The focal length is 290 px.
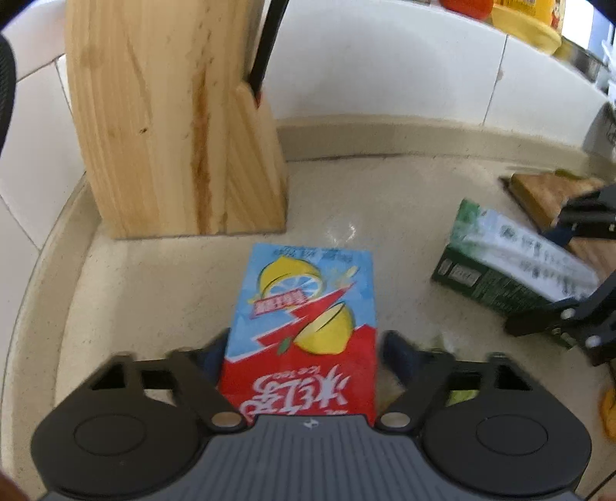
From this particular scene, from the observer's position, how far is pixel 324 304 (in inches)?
4.77

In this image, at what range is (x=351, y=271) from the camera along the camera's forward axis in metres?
0.13

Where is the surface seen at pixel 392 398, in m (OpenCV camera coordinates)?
(0.043, 0.070, 0.134)

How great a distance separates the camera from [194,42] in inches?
3.83

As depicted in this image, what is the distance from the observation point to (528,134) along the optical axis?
27.5cm

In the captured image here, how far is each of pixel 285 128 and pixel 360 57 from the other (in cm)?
9.8

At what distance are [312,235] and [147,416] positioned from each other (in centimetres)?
16.9

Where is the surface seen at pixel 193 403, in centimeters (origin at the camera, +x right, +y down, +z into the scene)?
(-3.0, 3.5, 6.2)

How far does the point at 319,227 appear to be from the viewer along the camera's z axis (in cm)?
21.2

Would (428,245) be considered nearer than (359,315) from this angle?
No

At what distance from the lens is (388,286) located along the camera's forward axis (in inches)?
7.09

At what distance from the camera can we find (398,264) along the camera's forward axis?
191 millimetres

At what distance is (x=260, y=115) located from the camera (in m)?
0.16

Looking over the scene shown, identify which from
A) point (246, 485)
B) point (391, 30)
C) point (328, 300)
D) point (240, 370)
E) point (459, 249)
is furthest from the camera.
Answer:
point (391, 30)

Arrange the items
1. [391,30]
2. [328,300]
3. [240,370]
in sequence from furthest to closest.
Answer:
[391,30], [328,300], [240,370]

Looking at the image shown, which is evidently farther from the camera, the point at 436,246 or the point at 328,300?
the point at 436,246

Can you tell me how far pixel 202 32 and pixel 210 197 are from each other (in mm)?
107

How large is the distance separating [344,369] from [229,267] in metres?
0.12

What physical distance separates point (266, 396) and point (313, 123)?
0.23 m

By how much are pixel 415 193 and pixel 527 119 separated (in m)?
0.23

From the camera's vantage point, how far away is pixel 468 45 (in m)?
0.19

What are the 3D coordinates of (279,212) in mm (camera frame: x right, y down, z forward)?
(-22, -37, 197)
